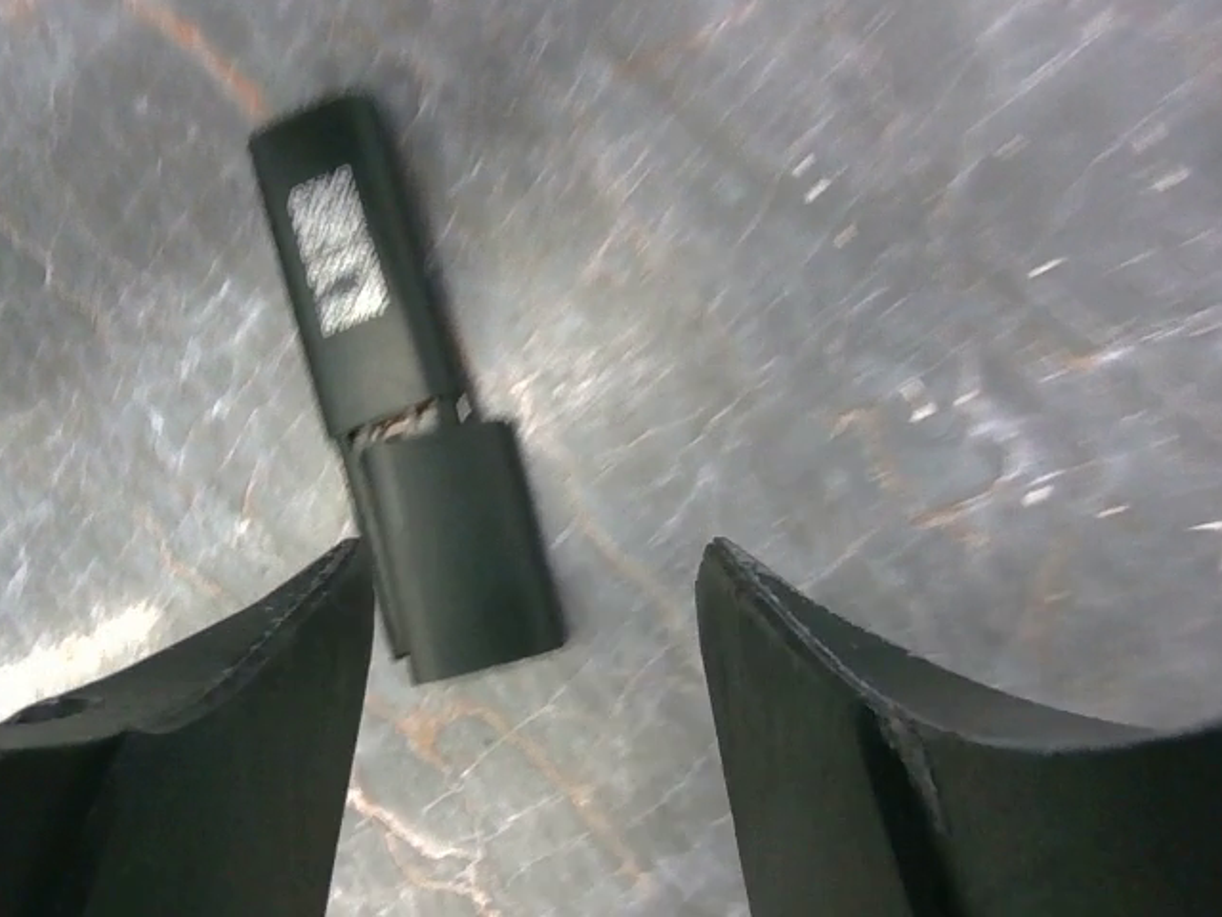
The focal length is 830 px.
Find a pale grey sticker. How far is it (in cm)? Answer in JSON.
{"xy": [325, 205], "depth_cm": 22.0}
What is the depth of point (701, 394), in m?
0.21
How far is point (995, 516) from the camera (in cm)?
19.1
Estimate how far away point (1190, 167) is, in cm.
18.5
